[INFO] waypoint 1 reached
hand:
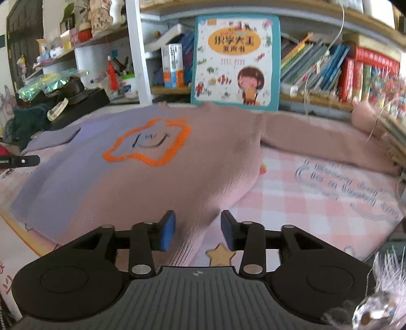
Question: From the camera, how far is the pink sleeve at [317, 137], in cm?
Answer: 30.1 centimeters.

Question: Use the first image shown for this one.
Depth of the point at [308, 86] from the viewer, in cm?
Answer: 44.7 centimeters.

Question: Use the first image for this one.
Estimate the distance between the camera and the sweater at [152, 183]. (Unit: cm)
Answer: 22.6 centimeters.

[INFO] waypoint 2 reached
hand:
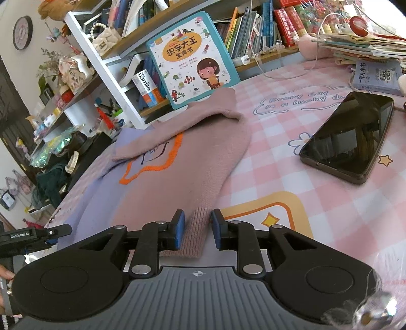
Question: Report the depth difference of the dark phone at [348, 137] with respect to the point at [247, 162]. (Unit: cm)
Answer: -7.0 centimeters.

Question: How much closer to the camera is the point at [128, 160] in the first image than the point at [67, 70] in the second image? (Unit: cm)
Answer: 30.7 centimeters.

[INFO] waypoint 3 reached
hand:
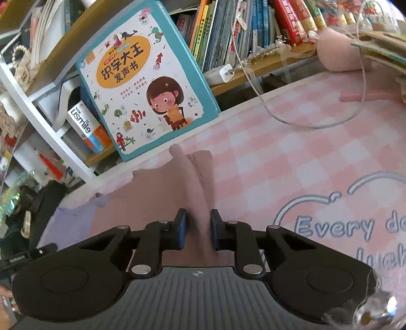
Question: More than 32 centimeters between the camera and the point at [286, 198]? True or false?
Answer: False.

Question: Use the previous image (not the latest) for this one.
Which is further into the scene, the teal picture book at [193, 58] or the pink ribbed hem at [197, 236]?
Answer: The teal picture book.

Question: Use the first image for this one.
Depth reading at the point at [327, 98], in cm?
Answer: 40.8 centimeters.

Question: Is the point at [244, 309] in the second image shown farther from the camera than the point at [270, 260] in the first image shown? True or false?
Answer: False.

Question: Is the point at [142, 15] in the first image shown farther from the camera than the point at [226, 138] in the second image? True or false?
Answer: True.

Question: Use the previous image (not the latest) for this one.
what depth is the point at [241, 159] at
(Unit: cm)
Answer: 22.2 centimeters.

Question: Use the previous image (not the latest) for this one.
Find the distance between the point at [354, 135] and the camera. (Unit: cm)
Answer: 13.5 centimeters.

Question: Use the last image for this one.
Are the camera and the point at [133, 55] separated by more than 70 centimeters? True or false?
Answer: False.

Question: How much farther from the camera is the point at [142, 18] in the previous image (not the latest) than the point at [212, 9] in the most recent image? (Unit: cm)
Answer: 23.3 centimeters.

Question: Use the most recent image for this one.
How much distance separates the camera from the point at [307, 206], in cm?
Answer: 12.9 centimeters.

